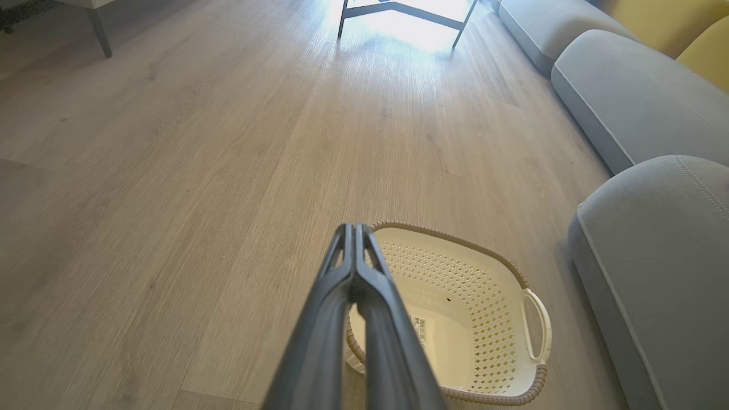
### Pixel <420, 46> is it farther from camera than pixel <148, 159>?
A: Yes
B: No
A: Yes

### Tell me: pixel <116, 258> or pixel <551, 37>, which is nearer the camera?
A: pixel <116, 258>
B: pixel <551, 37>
A: pixel <116, 258>

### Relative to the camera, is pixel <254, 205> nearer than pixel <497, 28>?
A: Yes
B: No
A: Yes

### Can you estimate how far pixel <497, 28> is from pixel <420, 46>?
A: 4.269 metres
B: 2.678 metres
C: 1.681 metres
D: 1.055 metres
D: 1.055 metres

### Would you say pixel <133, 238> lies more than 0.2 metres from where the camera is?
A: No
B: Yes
B: Yes

